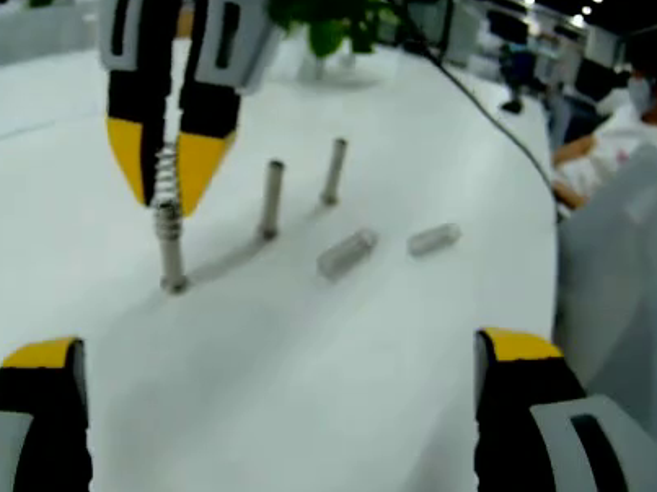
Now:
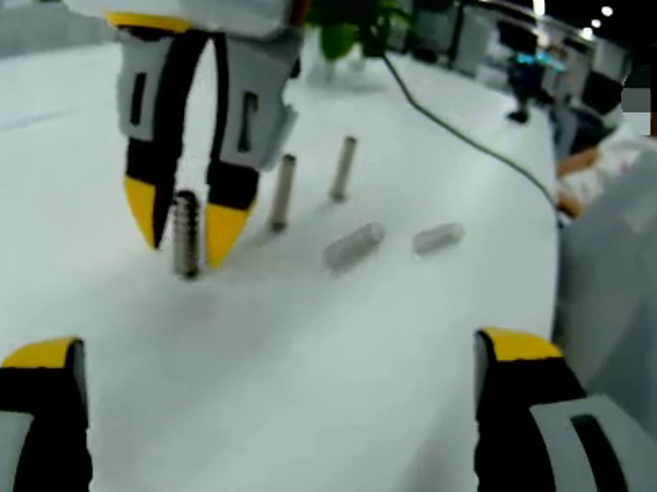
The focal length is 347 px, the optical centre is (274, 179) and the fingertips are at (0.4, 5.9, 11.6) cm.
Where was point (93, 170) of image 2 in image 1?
[83, 178]
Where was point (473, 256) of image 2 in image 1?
[470, 256]
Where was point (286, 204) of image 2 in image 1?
[275, 210]
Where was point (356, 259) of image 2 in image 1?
[350, 265]
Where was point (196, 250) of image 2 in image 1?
[180, 259]
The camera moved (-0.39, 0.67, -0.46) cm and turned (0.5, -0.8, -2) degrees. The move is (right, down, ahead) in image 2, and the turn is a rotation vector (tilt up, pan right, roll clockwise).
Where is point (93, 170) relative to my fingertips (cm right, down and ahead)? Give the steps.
Same point in image 1: (83, 178)
Lens distortion: too large to triangulate
Estimated depth ≈ 29.3 cm
Right of the camera ≈ -16.8 cm
Down from the camera ≈ -0.8 cm
From the fingertips = (right, down, depth) - fingertips = (-16.8, -0.8, 29.3) - (0.4, 5.9, 11.6) = (-17.2, -6.7, 17.7) cm
Would the fingertips close on that exact spot? no
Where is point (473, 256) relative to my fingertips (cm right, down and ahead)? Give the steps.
Same point in image 1: (470, 256)
Lens distortion: significant, but it mostly cancels in the depth
Without the rotation = (470, 256) rotated by (-0.5, 0.8, 2) degrees = (474, 267)
Shift in y = 267 - 256 = 11 px
Pixels from centre = 267 - 179 = 88 px
Depth = (focal length * move down - pixels from centre * move ahead) / shift = (347 * 0.67 - 88 * (-0.46)) / 11 = (232.49 - (-40.48)) / 11 = 272.97 / 11 = 24.8 cm
Right of the camera ≈ 16.5 cm
Down from the camera ≈ 6.4 cm
From the fingertips = (right, down, depth) - fingertips = (16.5, 6.4, 24.8) - (0.4, 5.9, 11.6) = (16.1, 0.5, 13.2) cm
Would the fingertips close on that exact spot? no
